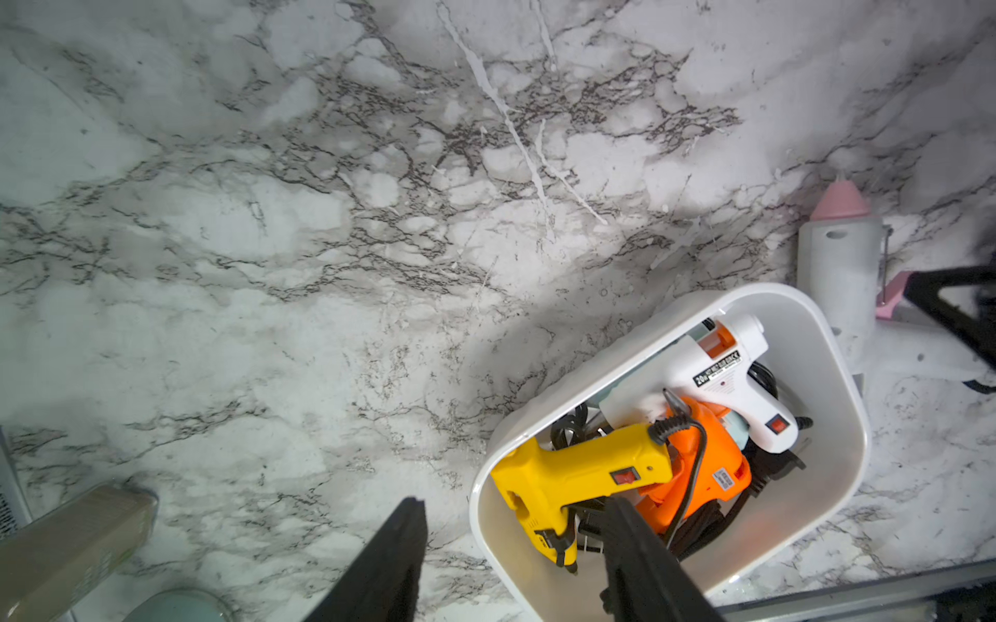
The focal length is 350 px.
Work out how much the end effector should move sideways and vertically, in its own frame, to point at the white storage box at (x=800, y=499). Right by 19.6 cm, then down by 12.1 cm.
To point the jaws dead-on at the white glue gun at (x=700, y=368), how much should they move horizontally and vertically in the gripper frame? Right by 11.1 cm, then down by 2.8 cm.
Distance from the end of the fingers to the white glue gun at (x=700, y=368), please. Roughly 15.6 cm.
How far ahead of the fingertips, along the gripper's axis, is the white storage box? Roughly 9.5 cm.
